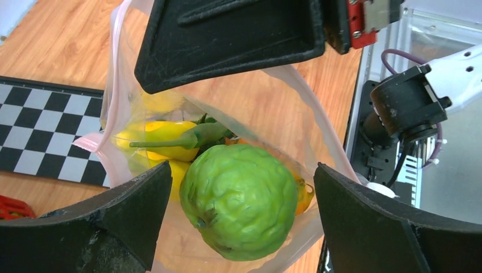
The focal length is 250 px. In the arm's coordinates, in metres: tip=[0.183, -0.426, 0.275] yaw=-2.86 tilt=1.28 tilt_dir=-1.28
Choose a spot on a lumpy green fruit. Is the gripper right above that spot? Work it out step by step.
Lumpy green fruit: at (238, 191)
Spot straight below the gripper: (243, 167)
Error right in the image ≈ -0.002 m
Error up in the image ≈ -0.017 m
Image right, in the arm's axes = (cos(yaw), sin(yaw)) = (cos(-2.86), sin(-2.86)) = (-0.961, -0.278)
Image up, in the arm's axes = (-sin(yaw), cos(yaw)) = (0.278, -0.961)
Move = error right × image right + error up × image up = -0.002 × (-0.961, -0.278) + (-0.017) × (0.278, -0.961) = (-0.003, 0.017) m
New position = tip + move = (0.183, -0.426) + (-0.003, 0.017) = (0.180, -0.409) m
Distance to move = √((-0.003)² + 0.017²) = 0.017 m
Lined up (within 0.02 m)? 0.017 < 0.02, so yes
